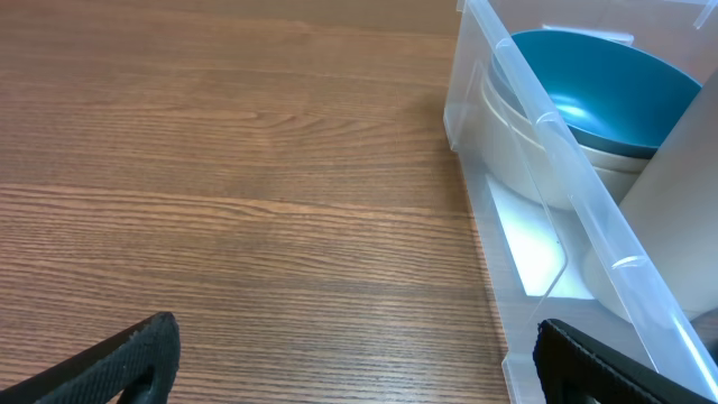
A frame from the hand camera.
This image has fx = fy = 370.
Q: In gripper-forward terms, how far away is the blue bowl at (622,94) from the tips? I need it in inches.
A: About 10.8 inches
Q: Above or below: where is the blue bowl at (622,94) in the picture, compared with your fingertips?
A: Above
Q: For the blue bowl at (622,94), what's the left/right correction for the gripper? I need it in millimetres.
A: Right by 243 millimetres
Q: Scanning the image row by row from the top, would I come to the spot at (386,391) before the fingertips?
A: No
